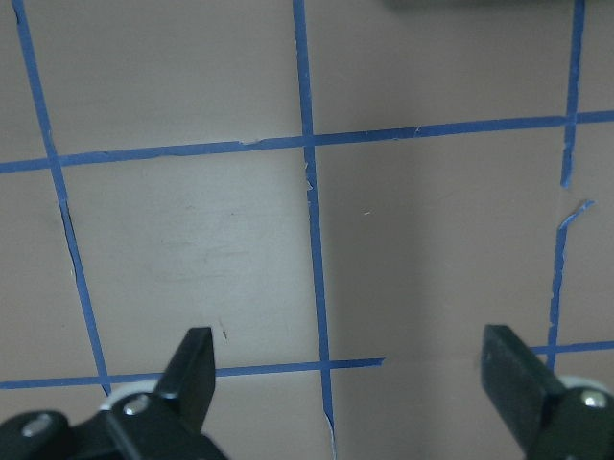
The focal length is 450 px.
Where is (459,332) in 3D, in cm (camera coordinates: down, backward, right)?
(10.9, -47.0, 15.1)

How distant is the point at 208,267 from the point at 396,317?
0.199 m

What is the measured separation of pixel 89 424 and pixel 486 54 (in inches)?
16.00

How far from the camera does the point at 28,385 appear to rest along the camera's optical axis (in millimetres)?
489

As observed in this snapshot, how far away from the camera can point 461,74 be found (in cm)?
39.8

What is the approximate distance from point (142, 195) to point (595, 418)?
0.409 m

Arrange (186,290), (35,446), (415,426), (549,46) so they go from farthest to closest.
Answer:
1. (415,426)
2. (186,290)
3. (549,46)
4. (35,446)

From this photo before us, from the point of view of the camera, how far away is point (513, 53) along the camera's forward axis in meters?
0.393

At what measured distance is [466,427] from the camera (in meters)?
0.503

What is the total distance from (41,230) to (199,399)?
15.44 inches

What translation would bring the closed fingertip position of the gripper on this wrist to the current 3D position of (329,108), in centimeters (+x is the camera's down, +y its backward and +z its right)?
(-14.7, -24.7, 0.2)

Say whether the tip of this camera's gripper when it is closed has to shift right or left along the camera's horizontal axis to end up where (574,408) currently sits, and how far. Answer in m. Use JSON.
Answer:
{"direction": "right", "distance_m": 0.044}

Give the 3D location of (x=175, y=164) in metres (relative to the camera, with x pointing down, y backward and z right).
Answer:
(-0.060, -0.420, -0.131)

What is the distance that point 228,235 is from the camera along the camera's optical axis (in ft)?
1.439

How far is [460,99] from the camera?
0.404m

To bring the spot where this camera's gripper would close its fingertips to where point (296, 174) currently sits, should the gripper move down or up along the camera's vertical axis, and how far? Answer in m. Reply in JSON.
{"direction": "up", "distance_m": 0.089}

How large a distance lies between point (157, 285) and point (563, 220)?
1.333 ft

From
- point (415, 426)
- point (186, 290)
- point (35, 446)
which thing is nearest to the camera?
point (35, 446)

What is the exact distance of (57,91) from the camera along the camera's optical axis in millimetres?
402

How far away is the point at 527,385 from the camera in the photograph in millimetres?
113

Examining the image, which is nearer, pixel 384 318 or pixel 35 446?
pixel 35 446

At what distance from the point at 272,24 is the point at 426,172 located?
0.625 ft

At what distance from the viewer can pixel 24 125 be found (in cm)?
41.0

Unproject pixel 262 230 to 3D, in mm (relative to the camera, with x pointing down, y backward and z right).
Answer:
(2, -437, -51)

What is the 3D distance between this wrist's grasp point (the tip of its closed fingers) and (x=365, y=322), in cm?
31.5

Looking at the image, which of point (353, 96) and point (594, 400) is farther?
point (353, 96)

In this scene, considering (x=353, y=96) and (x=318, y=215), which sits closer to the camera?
(x=353, y=96)
